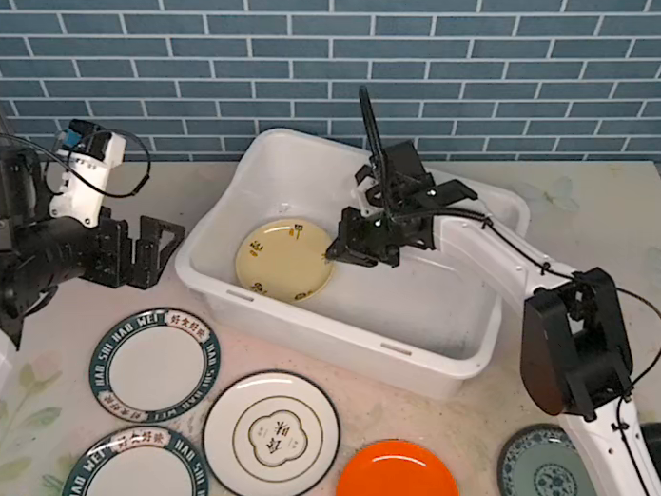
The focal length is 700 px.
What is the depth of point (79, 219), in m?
0.643
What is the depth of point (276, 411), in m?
0.928
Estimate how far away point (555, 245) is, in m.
1.146
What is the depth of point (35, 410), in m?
0.937
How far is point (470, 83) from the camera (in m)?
1.138
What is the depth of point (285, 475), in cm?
87.7
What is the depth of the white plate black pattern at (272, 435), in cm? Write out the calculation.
Endpoints: (223, 386), (320, 484)
Real size ~ 18.1 cm
Size in pixels = sqrt((320 - 223)**2 + (484 - 386)**2) = 138 px
Distance = focal length * real size / size in pixels = 700 * 18.1 / 138 = 91.8 cm
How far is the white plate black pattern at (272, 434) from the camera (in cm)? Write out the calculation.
Endpoints: (223, 483), (321, 386)
Real size ~ 17.6 cm
Size in pixels = sqrt((321 - 223)**2 + (483 - 386)**2) = 138 px
Distance = focal length * real size / size in pixels = 700 * 17.6 / 138 = 89.3 cm
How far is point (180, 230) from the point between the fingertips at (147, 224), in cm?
5.4
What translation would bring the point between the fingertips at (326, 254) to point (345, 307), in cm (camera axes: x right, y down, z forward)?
2.9, 7.9, 0.3
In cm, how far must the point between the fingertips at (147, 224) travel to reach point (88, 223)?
10.5
